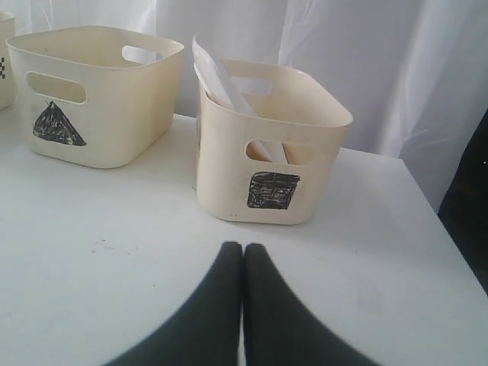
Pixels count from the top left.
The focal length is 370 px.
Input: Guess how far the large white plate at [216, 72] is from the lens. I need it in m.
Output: Depth: 0.384 m.
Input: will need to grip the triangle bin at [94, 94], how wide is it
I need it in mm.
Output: 242 mm wide.
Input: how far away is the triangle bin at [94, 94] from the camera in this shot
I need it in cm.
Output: It's roughly 45.6 cm from the lens.
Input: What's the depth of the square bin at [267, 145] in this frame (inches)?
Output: The square bin at [267, 145] sits about 17.1 in away.
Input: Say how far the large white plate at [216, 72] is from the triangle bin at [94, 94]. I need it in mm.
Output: Straight line: 168 mm.
